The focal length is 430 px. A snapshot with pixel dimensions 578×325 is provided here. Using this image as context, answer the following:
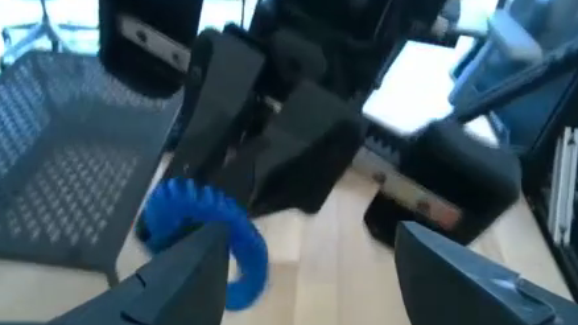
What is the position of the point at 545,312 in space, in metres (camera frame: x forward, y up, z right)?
(0.063, -0.022, 0.037)

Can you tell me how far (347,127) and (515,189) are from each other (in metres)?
0.06

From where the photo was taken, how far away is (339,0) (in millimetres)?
167

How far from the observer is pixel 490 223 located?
163 millimetres

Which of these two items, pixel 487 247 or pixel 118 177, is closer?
pixel 118 177

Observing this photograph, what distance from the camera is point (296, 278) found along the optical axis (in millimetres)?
503

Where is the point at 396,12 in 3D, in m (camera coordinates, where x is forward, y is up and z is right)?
(0.160, 0.056, 0.040)

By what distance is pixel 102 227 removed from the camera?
342 millimetres

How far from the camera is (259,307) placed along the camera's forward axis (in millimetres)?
470

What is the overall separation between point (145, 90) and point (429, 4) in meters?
0.13

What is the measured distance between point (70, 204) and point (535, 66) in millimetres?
557

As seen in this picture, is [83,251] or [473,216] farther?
[83,251]

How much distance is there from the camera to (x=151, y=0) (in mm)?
180

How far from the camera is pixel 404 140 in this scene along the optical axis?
17.3 cm

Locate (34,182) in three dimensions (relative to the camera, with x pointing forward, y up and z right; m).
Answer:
(0.373, -0.018, -0.229)

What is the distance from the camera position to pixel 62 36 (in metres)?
2.48

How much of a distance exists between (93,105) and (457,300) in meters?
0.48

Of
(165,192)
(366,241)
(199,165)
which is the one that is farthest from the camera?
(366,241)

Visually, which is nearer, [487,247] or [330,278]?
[330,278]

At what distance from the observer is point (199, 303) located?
78 mm

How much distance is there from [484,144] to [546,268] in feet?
1.59

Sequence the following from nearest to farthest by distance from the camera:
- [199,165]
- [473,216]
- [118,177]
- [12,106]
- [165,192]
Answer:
[165,192] → [199,165] → [473,216] → [118,177] → [12,106]
